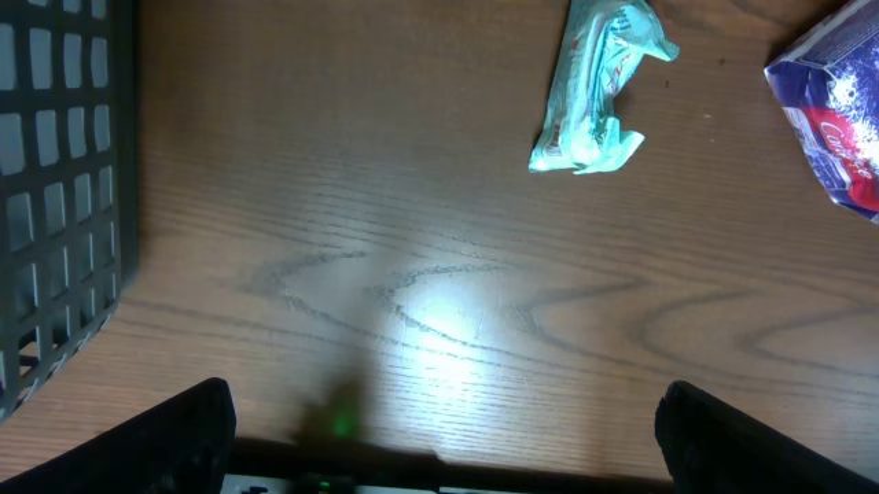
do i go right to grab the package at x=822, y=76? -> Yes.
how much do we translate the arm in the plane normal to the approach direction to target the teal packet -> Right: 96 mm, then up: 70 mm.
Estimate depth: the teal packet. -> Around 246 mm.
if the hand moves 500 mm straight ahead, does it still fall short of the package at x=822, y=76 -> No.
